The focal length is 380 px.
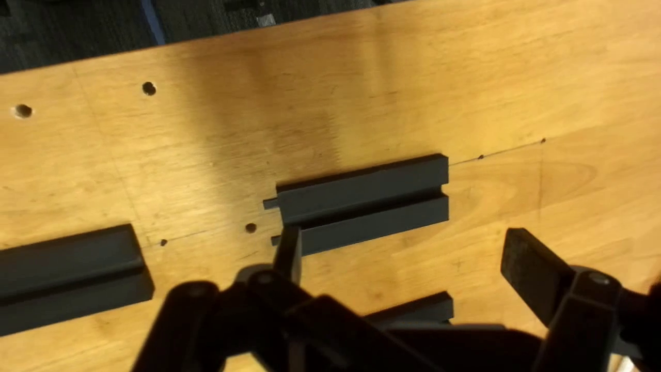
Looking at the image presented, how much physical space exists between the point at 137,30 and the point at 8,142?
0.940 metres

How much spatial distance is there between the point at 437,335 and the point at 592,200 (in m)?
0.412

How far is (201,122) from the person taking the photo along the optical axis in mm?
284

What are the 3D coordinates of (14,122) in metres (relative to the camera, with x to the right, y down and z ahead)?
(-0.213, -0.044, 0.254)

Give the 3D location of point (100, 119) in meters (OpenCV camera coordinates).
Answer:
(-0.163, -0.048, 0.266)

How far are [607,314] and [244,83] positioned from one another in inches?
10.09

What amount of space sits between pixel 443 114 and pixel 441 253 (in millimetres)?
143

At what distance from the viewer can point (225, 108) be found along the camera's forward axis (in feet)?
0.935

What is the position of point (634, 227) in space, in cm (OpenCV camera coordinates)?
(35.4, 4.6, 44.5)

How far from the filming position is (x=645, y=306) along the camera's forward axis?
11.2 cm

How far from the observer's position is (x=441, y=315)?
39.6 centimetres

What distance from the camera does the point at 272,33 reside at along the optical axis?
276mm

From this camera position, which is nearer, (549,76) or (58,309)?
(58,309)

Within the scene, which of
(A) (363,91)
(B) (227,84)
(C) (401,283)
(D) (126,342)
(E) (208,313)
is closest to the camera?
(E) (208,313)

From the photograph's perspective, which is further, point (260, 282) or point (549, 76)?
point (549, 76)

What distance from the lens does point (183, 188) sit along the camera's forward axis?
0.297m

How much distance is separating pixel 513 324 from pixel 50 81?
50.6cm

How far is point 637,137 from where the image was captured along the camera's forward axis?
1.302 feet

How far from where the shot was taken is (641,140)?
40.0 centimetres

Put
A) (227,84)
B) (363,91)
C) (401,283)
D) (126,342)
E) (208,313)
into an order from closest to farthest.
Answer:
(208,313), (227,84), (363,91), (126,342), (401,283)

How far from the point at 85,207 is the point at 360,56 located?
9.37 inches

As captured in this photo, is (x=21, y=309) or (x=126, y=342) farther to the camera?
(x=126, y=342)

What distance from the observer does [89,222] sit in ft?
0.944
